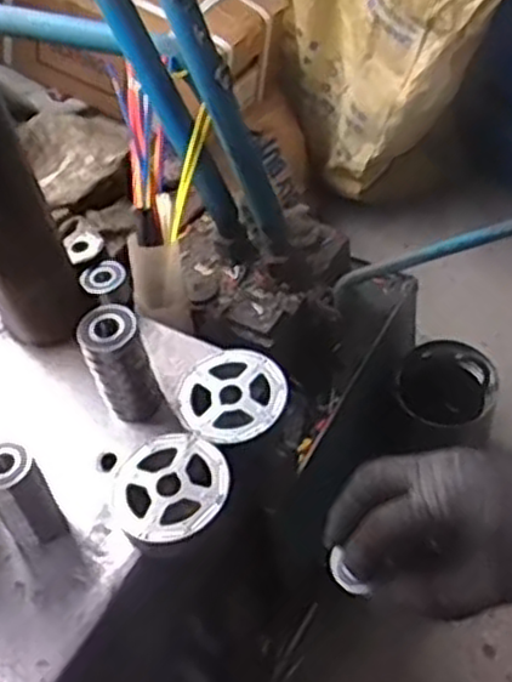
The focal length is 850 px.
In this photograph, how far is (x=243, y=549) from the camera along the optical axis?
924mm

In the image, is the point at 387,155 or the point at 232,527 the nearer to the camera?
the point at 232,527

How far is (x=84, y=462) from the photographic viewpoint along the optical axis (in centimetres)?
65.3

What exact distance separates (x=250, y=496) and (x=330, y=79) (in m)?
0.65

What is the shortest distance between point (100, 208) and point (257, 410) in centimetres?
38.3

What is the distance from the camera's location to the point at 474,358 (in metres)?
0.97

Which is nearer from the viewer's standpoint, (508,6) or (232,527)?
(232,527)

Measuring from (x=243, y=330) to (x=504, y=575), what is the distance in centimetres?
38.8

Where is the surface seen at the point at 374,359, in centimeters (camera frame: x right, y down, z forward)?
(14.0, 2.2, 98.4)

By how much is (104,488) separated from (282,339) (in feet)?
0.95

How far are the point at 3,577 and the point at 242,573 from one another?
39.0 cm

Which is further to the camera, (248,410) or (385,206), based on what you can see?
(385,206)

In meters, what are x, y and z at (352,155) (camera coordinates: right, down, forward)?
(0.143, -0.274, 1.237)

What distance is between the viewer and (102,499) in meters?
0.62

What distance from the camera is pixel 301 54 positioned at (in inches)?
48.22

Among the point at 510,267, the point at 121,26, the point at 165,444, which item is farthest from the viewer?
the point at 510,267

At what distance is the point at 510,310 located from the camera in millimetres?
1228

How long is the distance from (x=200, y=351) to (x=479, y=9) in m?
0.56

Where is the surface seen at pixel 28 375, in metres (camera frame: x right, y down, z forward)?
(-0.177, 0.027, 0.692)

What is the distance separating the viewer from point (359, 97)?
3.760ft

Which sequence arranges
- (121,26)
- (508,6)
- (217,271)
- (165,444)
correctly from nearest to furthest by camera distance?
(165,444) < (121,26) < (217,271) < (508,6)

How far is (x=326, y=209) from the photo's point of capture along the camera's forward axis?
53.63 inches

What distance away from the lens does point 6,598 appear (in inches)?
22.22
